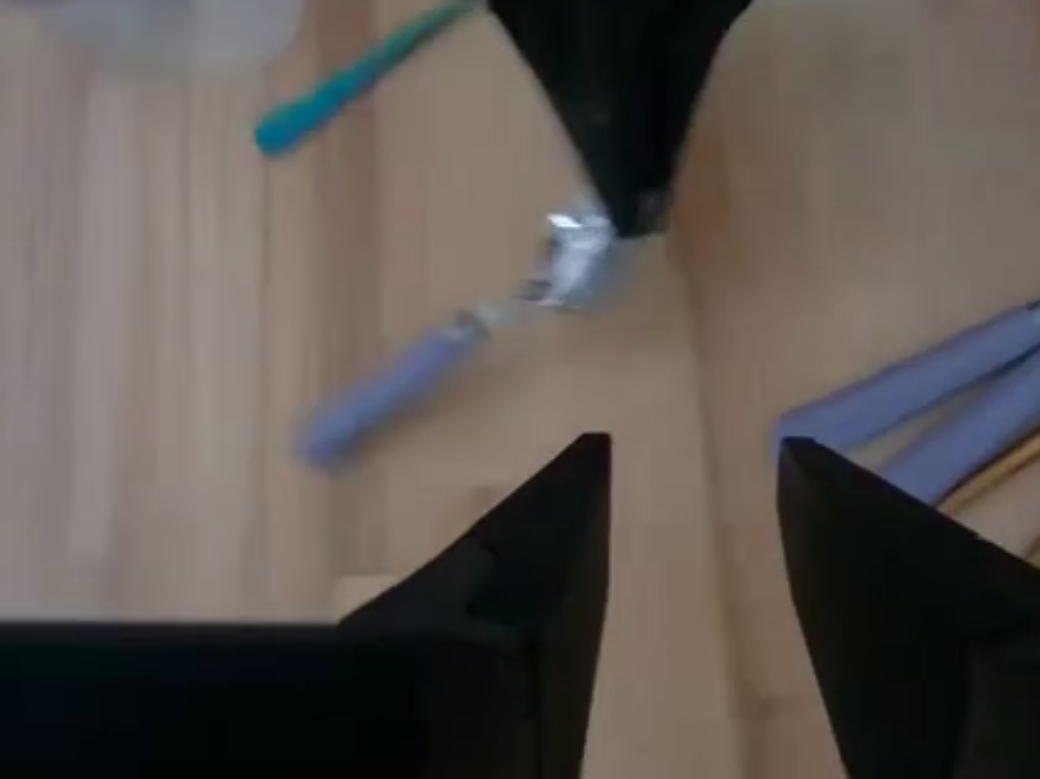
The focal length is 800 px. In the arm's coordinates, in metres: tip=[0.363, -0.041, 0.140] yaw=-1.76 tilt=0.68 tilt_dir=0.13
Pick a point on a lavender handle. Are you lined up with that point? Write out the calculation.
Lavender handle: at (434, 353)
Going straight down, the gripper lands at: (788, 540)
Gap right in the picture ~ -0.121 m
Gap up in the picture ~ 0.066 m
Picture right, in the arm's axes = (cos(yaw), sin(yaw)) = (cos(-1.76), sin(-1.76)) = (-0.188, -0.982)
Picture up, in the arm's axes = (-sin(yaw), cos(yaw)) = (0.982, -0.188)
Move = gap right * picture right + gap up * picture up = -0.121 * (-0.188, -0.982) + 0.066 * (0.982, -0.188) = (0.088, 0.106) m
Target = tip + move = (0.363, -0.041) + (0.088, 0.106) = (0.451, 0.065) m
Length of the move = sqrt(0.088**2 + 0.106**2) = 0.138 m
Lined up (within 0.02 m)? 0.138 >= 0.02, so no
